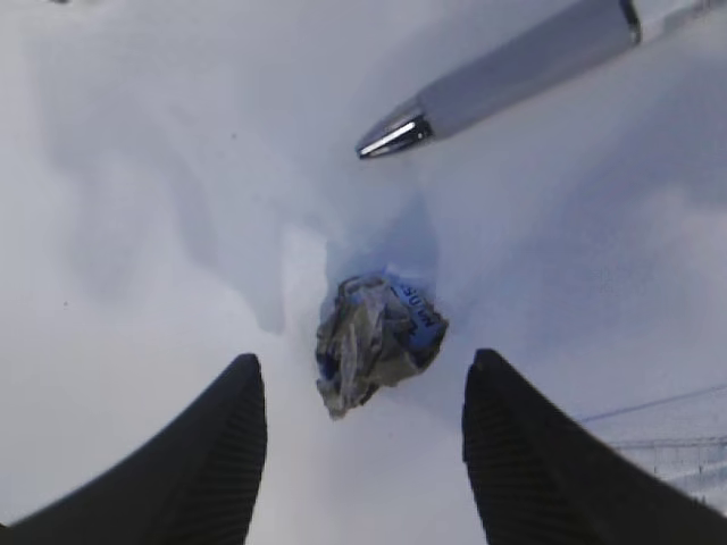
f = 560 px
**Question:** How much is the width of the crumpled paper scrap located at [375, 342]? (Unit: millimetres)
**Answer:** 30 mm or so.

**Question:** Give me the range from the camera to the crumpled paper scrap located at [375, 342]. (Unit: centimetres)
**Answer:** Approximately 12.6 cm.

